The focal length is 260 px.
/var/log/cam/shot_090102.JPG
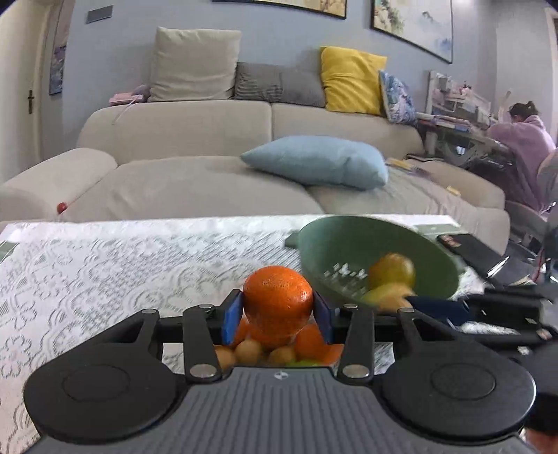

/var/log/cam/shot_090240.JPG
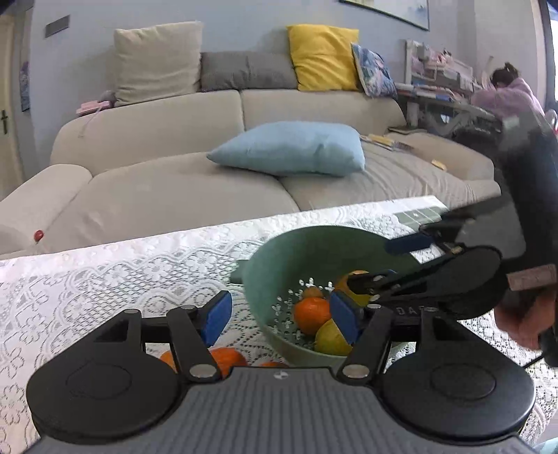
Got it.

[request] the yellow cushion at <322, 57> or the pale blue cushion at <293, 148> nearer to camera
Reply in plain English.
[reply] Of the two, the yellow cushion at <322, 57> and the pale blue cushion at <293, 148>, the one nearest the camera is the pale blue cushion.
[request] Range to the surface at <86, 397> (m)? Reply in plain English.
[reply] From the viewpoint of this photo, the surface at <86, 397> is 0.04 m away.
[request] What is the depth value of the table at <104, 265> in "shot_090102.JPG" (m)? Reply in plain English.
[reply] In camera coordinates, the table at <104, 265> in "shot_090102.JPG" has a depth of 0.33 m.
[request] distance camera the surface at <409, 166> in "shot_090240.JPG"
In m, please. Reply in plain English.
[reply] From the lens, the surface at <409, 166> in "shot_090240.JPG" is about 0.84 m away.
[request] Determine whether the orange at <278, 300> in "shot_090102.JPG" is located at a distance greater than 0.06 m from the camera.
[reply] Yes
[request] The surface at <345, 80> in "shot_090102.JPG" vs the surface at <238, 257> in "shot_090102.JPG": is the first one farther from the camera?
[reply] Yes
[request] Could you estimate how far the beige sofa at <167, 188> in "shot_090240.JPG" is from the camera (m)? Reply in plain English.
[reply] Measured from the camera, the beige sofa at <167, 188> in "shot_090240.JPG" is 0.66 m away.
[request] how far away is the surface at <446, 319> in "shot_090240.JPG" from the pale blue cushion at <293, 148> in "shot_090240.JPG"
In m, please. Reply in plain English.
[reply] distance from the pale blue cushion at <293, 148> in "shot_090240.JPG" to the surface at <446, 319> in "shot_090240.JPG" is roughly 0.67 m
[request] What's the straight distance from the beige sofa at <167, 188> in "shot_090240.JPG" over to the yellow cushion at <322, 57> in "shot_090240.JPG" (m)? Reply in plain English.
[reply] Going straight from the beige sofa at <167, 188> in "shot_090240.JPG" to the yellow cushion at <322, 57> in "shot_090240.JPG" covers 1.08 m.
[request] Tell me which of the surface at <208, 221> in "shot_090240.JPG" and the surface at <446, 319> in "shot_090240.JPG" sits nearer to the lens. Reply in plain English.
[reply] Of the surface at <208, 221> in "shot_090240.JPG" and the surface at <446, 319> in "shot_090240.JPG", the lower depth value goes to the surface at <446, 319> in "shot_090240.JPG".
